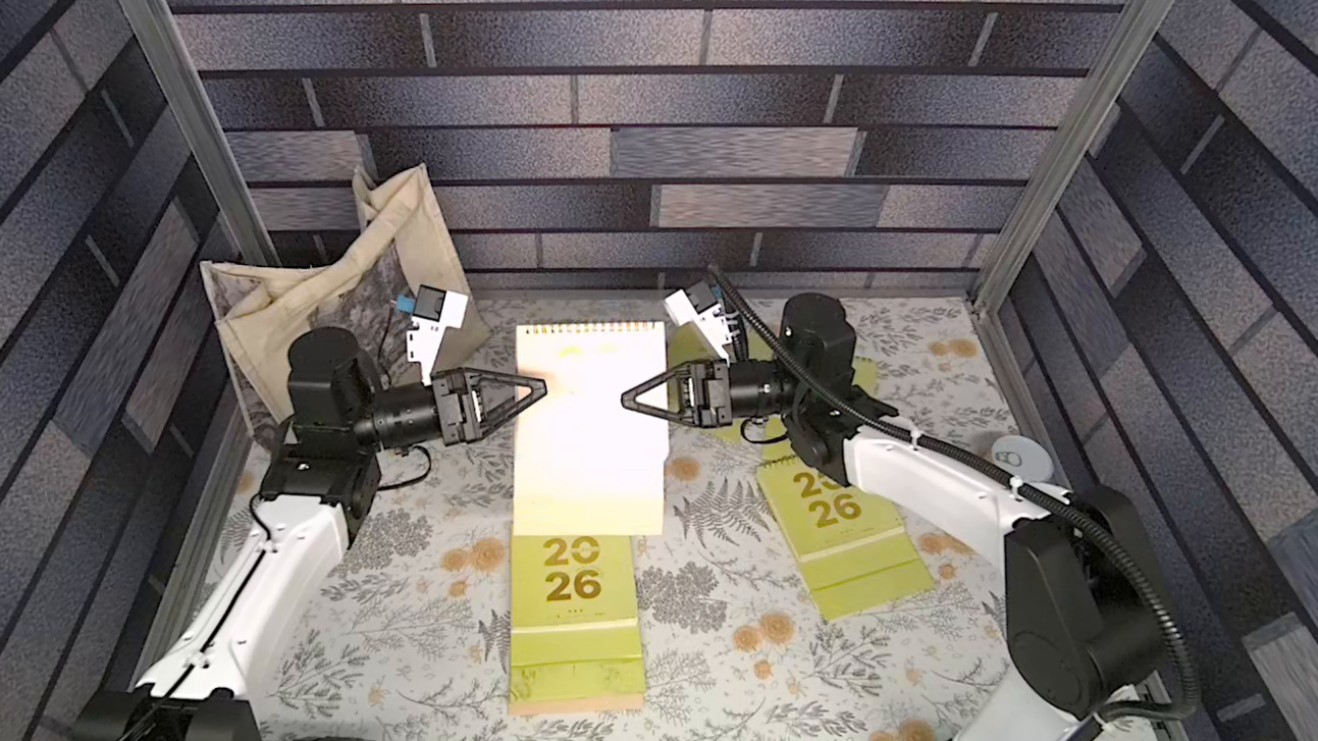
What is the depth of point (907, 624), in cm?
89.1
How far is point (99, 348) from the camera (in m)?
0.827
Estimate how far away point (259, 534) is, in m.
0.543
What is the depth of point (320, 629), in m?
0.887
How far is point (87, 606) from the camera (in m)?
0.811
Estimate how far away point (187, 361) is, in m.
1.013
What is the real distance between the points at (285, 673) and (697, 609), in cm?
48.9
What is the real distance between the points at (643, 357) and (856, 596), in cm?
44.0
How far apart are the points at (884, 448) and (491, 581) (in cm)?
52.2
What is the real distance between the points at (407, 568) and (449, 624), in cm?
9.4
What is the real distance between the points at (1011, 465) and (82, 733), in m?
1.000
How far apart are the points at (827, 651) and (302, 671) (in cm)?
61.3
